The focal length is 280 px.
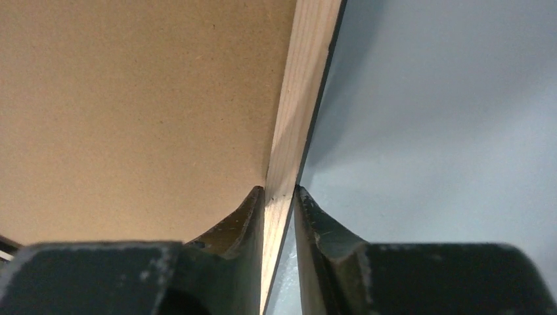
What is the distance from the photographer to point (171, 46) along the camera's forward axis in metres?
0.13

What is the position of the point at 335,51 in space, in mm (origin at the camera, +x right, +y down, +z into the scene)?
(23, -46, 120)

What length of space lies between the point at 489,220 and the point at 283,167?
0.11m

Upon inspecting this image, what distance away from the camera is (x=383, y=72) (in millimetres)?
118

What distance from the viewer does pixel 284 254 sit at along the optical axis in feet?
0.65

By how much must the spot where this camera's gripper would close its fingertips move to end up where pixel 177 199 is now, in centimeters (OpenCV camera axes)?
(-6.9, 1.0, 3.8)

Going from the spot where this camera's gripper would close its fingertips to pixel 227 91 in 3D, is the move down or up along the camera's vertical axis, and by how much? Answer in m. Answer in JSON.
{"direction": "up", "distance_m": 0.050}

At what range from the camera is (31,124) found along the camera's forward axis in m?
0.19

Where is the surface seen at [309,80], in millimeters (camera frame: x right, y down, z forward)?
(12, -34, 121)

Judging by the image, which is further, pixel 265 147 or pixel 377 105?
pixel 265 147

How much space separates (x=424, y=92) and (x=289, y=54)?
5.9 centimetres

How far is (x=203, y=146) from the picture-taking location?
0.519 feet

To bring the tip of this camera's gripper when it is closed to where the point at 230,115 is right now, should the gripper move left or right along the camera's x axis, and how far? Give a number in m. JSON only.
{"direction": "left", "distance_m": 0.025}

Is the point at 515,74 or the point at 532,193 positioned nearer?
the point at 515,74

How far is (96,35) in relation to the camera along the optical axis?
0.14 m

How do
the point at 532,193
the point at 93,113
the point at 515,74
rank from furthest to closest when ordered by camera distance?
the point at 93,113, the point at 532,193, the point at 515,74

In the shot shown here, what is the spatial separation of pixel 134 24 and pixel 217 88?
49 millimetres

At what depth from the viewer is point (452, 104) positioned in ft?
0.38

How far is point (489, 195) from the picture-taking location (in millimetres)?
132

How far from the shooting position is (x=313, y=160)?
0.15m

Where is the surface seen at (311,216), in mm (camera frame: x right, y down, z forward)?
(11, 20, 100)

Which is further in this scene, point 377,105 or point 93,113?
point 93,113

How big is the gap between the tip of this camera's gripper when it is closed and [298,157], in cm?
2.2

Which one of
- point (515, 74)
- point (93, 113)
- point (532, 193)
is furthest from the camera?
point (93, 113)

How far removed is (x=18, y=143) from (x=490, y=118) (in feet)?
0.98

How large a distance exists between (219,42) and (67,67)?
100mm

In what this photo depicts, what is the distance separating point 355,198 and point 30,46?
0.665ft
